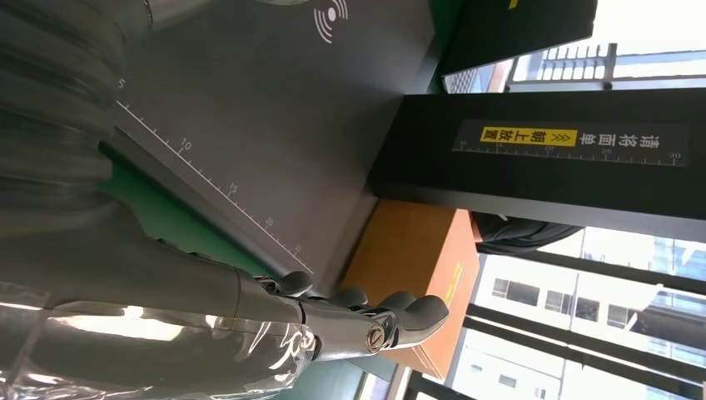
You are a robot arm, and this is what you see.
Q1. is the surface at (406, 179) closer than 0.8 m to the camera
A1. Yes.

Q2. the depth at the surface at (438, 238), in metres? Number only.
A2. 0.49

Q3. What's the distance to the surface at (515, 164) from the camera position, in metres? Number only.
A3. 0.38

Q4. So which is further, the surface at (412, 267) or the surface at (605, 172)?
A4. surface at (412, 267)

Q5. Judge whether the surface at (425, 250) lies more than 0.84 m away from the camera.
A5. No.

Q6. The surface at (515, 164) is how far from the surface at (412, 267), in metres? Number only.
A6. 0.18

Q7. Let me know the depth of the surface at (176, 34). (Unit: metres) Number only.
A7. 0.24

